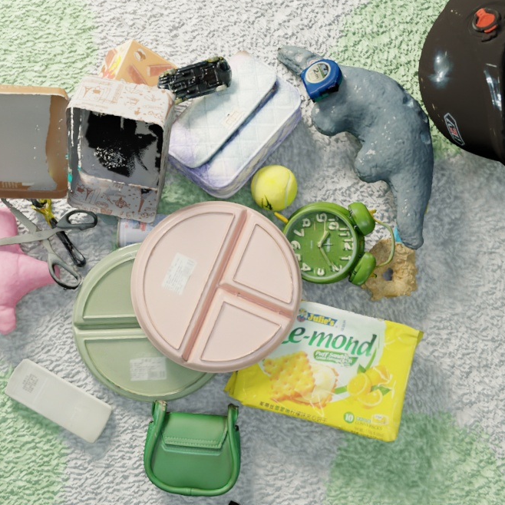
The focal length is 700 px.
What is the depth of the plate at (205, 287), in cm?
93.1
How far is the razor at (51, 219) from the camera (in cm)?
101.9
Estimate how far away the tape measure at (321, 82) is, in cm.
96.5
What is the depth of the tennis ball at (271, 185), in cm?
99.6
